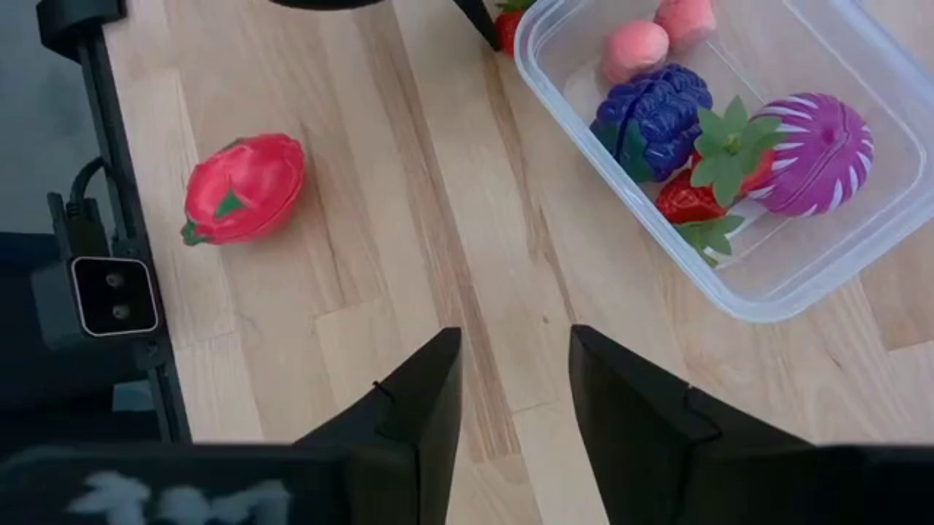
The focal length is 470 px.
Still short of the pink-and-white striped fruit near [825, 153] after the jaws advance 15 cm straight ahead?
No
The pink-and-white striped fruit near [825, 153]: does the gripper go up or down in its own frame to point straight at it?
Up
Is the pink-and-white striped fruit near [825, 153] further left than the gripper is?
No
